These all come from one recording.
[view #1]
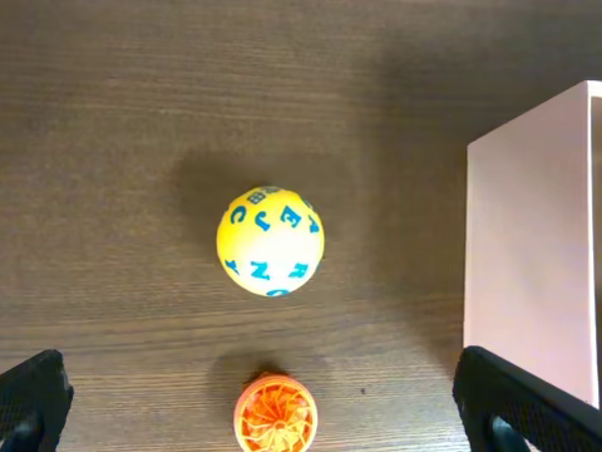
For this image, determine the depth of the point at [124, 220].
0.272 meters
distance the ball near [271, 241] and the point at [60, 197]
0.157 meters
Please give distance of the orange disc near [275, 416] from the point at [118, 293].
0.129 meters
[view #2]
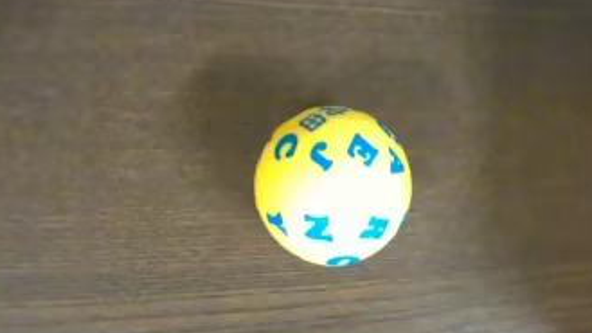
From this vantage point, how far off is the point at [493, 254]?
0.284 meters
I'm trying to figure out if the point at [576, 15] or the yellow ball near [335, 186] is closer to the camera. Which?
The yellow ball near [335, 186]
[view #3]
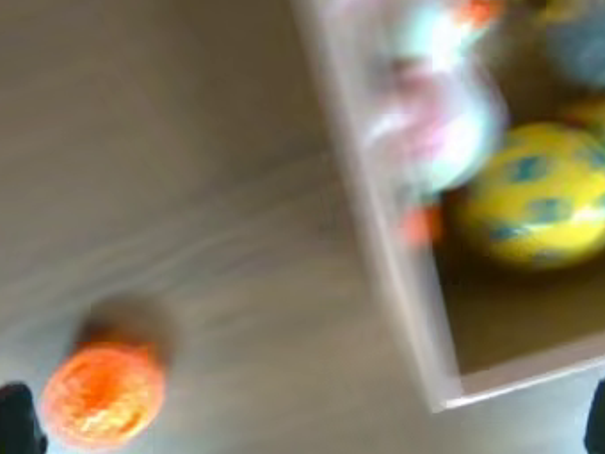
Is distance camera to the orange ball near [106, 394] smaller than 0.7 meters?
Yes
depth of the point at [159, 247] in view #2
0.276 meters
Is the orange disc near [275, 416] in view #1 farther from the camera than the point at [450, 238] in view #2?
No
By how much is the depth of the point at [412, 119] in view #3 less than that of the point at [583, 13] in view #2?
0.076 meters
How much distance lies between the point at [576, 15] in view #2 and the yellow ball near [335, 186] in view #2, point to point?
0.184 meters
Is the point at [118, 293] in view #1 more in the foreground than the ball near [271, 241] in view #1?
No
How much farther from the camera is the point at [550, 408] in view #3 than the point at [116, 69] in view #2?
0.050 meters
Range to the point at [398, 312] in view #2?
0.277 meters
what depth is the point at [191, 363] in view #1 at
0.267 meters
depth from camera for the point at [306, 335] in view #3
0.312 meters
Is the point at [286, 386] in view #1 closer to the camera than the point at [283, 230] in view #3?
Yes
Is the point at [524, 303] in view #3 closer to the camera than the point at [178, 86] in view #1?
Yes
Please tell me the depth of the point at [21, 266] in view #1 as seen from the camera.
0.254 meters
